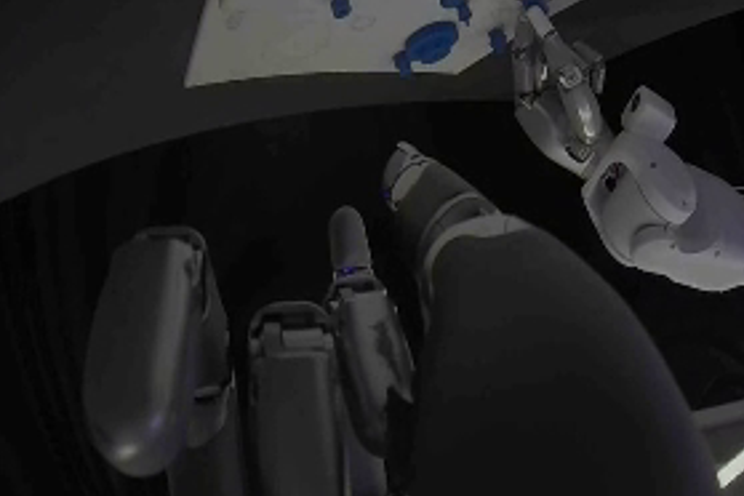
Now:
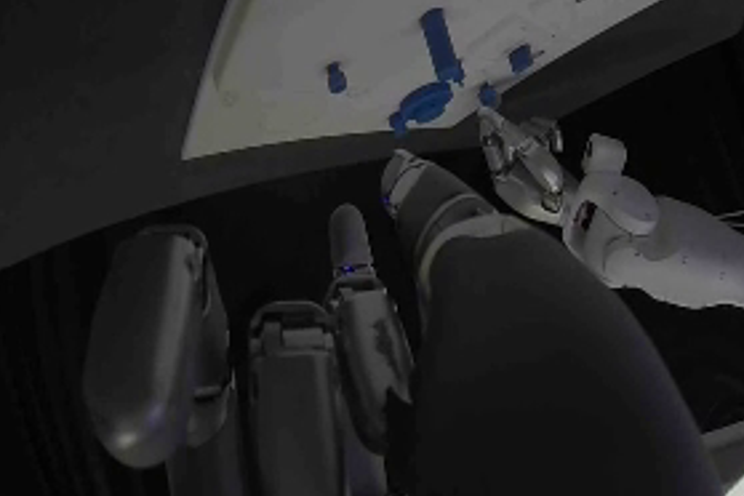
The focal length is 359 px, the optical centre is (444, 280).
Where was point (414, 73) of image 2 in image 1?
[420, 7]
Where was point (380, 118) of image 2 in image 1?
[384, 56]
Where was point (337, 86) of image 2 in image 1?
[341, 11]
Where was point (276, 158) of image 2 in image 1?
[279, 92]
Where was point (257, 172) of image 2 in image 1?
[260, 106]
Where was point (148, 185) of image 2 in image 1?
[150, 114]
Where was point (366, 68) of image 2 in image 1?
out of view
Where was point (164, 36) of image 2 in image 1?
out of view
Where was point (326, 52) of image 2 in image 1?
out of view
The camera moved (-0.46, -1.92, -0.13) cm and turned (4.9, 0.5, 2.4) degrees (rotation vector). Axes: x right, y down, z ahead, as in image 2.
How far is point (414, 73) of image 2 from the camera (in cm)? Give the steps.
Match in image 1: (420, 7)
Lens distortion: too large to triangulate
Estimated depth ≈ 31.5 cm
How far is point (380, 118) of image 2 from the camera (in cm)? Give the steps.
Match in image 1: (384, 56)
Lens distortion: too large to triangulate
Estimated depth ≈ 38.9 cm
